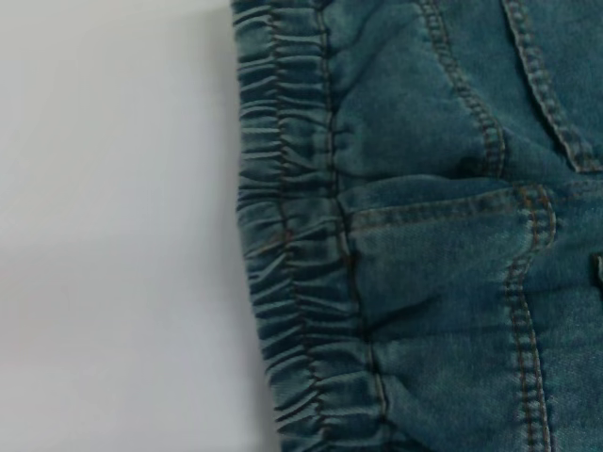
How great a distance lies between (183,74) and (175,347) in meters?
0.13

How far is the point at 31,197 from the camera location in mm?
262

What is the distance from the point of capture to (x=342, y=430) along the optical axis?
0.22m

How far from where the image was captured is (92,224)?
257 millimetres

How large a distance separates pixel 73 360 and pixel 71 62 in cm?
14.3

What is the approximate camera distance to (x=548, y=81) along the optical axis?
26.6cm

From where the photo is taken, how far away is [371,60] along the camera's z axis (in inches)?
10.29

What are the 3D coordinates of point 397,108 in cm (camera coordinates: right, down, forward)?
(4.5, -5.3, 25.2)

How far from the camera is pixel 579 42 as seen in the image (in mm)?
272

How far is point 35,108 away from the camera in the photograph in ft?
0.90

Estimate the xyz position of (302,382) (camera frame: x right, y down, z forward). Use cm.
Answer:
(0.3, 6.1, 22.7)

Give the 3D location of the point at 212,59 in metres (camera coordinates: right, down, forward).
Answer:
(-0.040, -0.082, 0.280)

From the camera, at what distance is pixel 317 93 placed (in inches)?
10.22

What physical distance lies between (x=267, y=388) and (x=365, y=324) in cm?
4.8

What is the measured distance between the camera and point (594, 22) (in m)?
0.27

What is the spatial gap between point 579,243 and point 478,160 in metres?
0.05

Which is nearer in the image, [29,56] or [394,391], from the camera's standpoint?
[394,391]

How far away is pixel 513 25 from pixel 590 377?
0.528 feet
